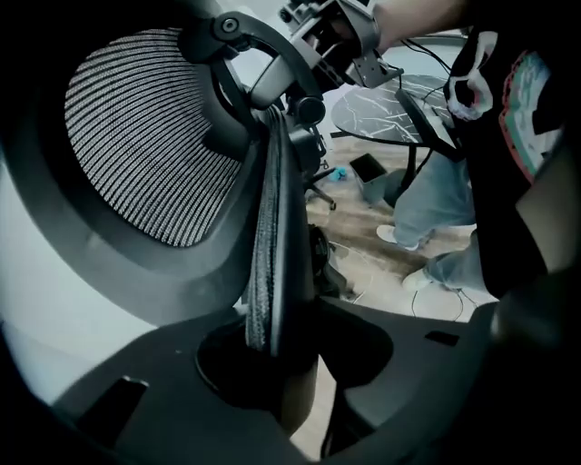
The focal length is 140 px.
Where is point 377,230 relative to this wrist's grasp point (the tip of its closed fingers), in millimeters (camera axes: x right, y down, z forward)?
(607, -69, 761)

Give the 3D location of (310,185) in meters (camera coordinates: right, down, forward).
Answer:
(0.192, -0.425, 1.201)

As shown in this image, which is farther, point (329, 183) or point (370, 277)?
point (329, 183)

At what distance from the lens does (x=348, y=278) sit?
883 millimetres

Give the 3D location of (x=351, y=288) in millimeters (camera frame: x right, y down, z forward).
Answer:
(419, 380, 844)

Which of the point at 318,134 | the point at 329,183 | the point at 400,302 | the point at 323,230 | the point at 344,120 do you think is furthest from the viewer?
the point at 329,183

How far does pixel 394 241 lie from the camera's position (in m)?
0.754

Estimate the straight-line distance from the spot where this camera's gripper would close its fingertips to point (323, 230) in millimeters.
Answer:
1058

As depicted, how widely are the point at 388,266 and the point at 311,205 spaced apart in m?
0.836

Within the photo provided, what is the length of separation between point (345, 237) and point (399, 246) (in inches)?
15.58

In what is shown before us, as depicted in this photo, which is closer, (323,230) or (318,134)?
(318,134)

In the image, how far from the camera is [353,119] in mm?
454

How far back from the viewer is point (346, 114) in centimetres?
49.2

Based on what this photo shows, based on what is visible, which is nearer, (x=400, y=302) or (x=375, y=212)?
(x=400, y=302)

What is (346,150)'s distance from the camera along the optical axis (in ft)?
4.464

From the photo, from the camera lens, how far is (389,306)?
0.677m

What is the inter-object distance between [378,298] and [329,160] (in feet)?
4.703

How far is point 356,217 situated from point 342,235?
18.7cm

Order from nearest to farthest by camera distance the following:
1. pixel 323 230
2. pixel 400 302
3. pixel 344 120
pixel 344 120
pixel 400 302
pixel 323 230

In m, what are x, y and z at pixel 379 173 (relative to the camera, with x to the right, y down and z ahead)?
(0.651, -0.435, 0.853)

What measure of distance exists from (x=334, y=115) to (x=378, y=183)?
0.524 meters

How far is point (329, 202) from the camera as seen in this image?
120.6 cm

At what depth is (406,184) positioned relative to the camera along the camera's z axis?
0.820 m

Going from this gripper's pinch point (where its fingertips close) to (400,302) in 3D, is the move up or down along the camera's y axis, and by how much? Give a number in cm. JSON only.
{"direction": "down", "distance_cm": 38.1}

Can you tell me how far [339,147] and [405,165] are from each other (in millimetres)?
775

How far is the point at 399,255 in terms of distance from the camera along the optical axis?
0.763 m
